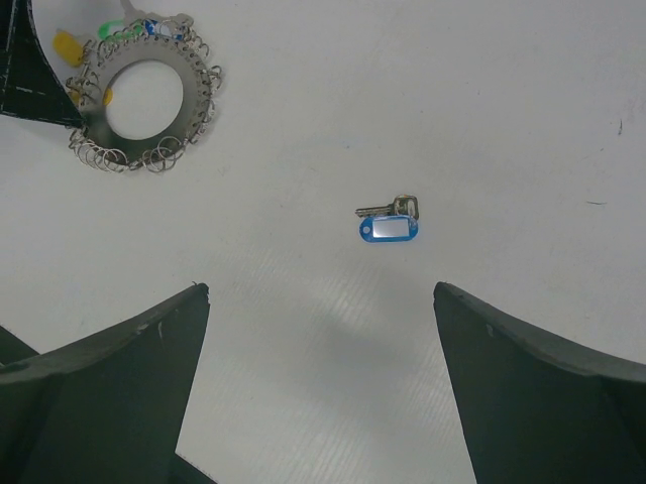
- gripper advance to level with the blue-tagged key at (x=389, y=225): 144 mm
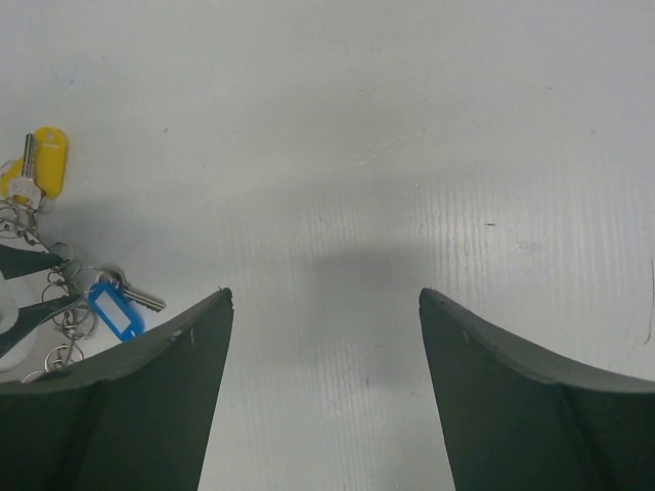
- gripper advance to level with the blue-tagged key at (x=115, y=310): 57 mm
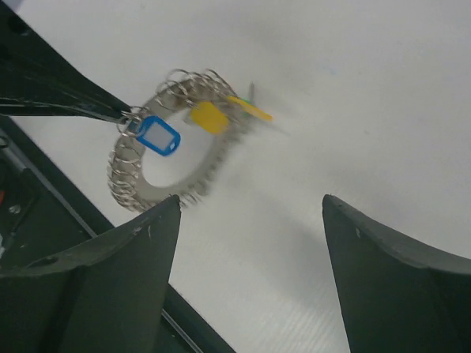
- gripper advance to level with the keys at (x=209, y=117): 121 mm
